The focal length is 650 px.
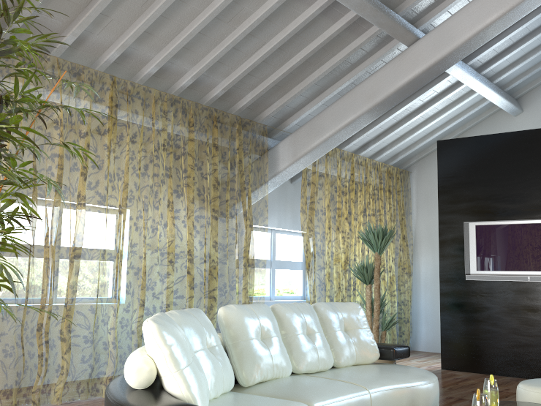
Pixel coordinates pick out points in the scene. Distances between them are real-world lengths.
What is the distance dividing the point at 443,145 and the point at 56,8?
4.70 meters

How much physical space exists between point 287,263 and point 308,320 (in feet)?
15.5

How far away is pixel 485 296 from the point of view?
7.12 m

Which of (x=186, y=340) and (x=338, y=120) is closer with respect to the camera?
(x=186, y=340)

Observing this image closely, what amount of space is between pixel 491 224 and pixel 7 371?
21.0 ft

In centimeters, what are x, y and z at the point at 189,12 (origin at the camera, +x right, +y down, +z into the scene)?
(-65, -152, 512)

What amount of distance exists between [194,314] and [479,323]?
4.76m

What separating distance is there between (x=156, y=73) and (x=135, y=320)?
484cm

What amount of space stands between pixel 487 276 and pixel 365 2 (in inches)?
133

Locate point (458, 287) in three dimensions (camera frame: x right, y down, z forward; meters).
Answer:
(2.09, 0.94, 7.31)

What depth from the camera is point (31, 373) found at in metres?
8.79

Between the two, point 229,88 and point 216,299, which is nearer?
point 229,88

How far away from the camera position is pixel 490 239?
7.10 metres

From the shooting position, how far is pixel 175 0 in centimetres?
485

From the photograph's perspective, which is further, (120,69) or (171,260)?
(171,260)

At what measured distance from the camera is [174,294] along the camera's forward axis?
10.4 meters

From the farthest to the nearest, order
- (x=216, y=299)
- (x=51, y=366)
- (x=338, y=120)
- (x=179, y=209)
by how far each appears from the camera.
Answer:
(x=216, y=299) → (x=179, y=209) → (x=51, y=366) → (x=338, y=120)

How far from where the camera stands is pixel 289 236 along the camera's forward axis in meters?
8.89

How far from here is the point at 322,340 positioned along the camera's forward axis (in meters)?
4.06

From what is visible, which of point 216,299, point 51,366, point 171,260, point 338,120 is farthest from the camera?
point 171,260

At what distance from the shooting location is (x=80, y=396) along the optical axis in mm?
8714

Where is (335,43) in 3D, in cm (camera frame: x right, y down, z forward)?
(62, -154, 622)

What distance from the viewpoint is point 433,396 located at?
13.1 feet
